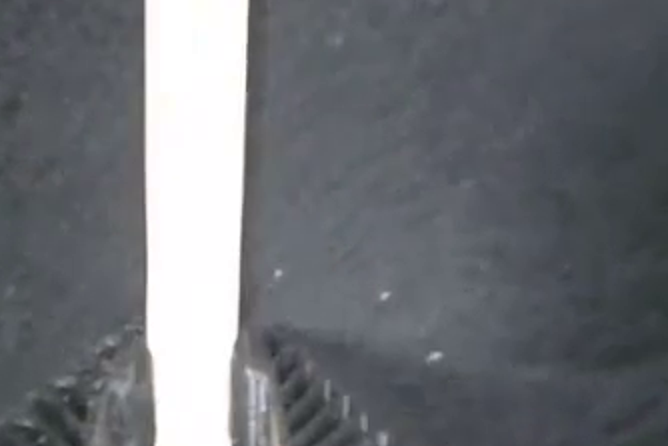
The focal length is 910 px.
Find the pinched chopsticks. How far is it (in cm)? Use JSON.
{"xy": [193, 173], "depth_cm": 11.4}
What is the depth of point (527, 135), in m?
0.114
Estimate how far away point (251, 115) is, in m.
0.112
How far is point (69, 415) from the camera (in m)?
0.105
